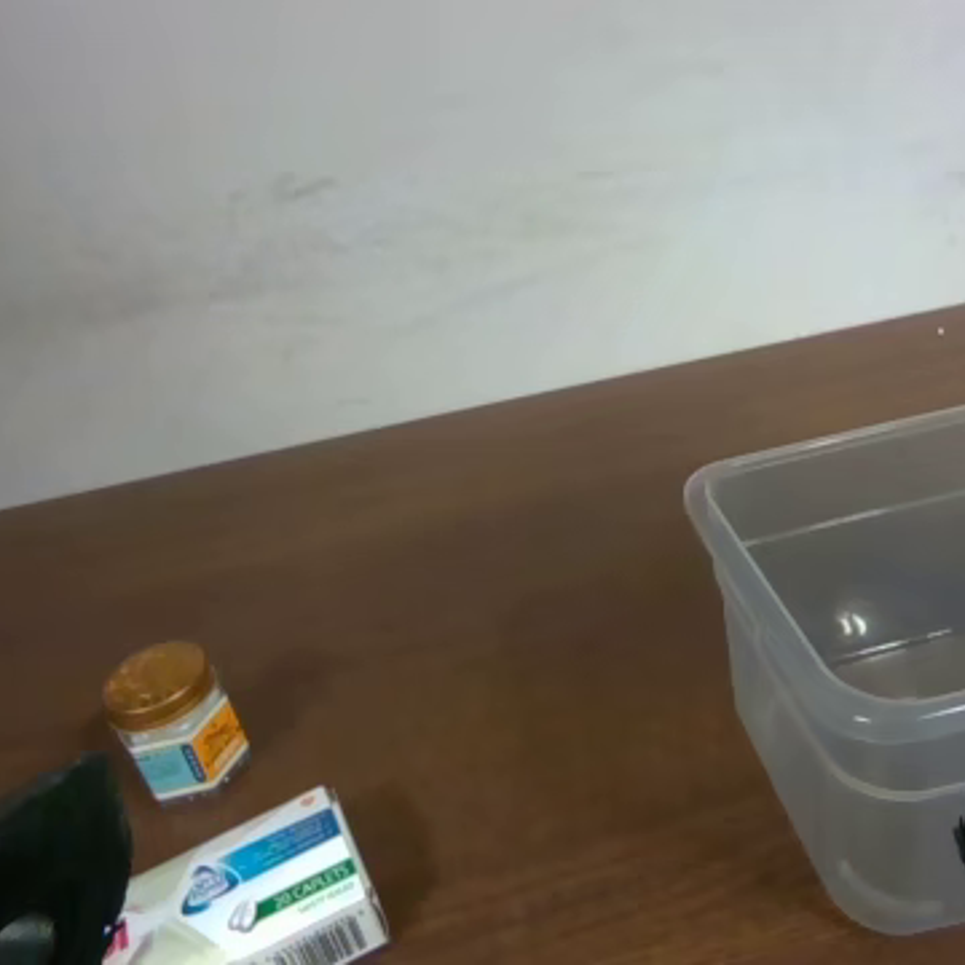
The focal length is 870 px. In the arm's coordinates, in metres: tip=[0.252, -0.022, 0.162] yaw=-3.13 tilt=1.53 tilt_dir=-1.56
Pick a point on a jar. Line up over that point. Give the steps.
Jar: at (167, 706)
Where the gripper would land: below the picture
Offset right in the picture ~ -0.159 m
Offset up in the picture ~ 0.169 m
Picture right, in the arm's axes = (cos(yaw), sin(yaw)) = (cos(-3.13), sin(-3.13)) = (-1.000, -0.012)
Picture up, in the arm's axes = (-sin(yaw), cos(yaw)) = (0.012, -1.000)
Move = offset right * picture right + offset up * picture up = -0.159 * (-1.000, -0.012) + 0.169 * (0.012, -1.000) = (0.161, -0.167) m
Goal = tip + move = (0.252, -0.022) + (0.161, -0.167) = (0.413, -0.189) m
Distance to move = sqrt(0.161**2 + (-0.167)**2) = 0.232 m
Lined up before the move (within 0.02 m)? 0.232 >= 0.02, so no
